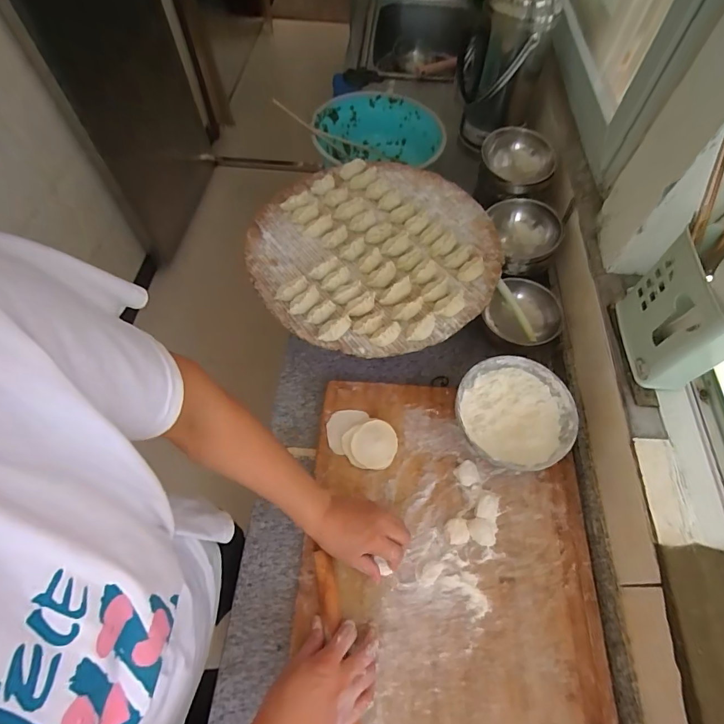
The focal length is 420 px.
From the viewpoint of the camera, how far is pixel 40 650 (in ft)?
0.789

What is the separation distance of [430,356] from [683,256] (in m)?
0.390

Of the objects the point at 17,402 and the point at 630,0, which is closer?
the point at 17,402

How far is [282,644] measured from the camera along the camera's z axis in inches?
21.33

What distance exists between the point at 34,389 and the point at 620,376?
615 millimetres

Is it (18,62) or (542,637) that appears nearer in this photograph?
(542,637)

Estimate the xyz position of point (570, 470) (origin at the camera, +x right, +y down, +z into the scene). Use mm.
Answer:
(314, 162, 614)

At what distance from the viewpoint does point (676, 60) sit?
523 millimetres

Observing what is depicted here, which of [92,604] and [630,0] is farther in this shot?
[630,0]

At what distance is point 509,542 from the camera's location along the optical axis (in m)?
0.571

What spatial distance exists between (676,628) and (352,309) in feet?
1.749

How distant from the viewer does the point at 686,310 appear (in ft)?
1.523

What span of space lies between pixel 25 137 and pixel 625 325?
153.1 centimetres

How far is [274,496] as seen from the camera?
49.4 cm

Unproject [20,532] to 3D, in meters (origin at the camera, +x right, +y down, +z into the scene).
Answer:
(-0.176, 0.088, 0.229)

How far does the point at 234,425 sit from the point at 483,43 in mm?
891

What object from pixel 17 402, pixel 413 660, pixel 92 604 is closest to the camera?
pixel 17 402

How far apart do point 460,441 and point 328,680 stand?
343mm

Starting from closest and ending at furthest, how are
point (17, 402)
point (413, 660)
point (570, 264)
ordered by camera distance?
1. point (17, 402)
2. point (413, 660)
3. point (570, 264)

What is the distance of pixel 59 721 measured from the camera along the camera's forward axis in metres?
0.246

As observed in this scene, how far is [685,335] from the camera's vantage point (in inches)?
17.96

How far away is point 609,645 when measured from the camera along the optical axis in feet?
1.662

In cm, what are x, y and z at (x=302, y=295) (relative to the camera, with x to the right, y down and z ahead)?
(-8.8, -10.0, 63.6)
